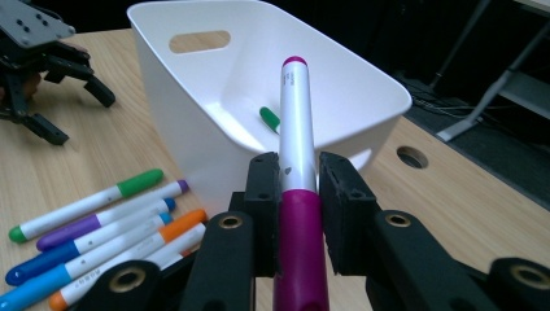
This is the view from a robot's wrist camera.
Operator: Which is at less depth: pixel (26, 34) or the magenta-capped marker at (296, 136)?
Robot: The magenta-capped marker at (296, 136)
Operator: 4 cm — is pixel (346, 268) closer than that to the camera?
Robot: Nope
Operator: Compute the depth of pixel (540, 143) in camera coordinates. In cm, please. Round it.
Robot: About 169 cm
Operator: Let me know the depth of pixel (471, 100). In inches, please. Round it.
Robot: About 76 in
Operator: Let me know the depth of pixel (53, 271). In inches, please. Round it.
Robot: About 9 in
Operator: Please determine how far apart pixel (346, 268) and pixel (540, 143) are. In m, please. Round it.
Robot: About 2.26 m
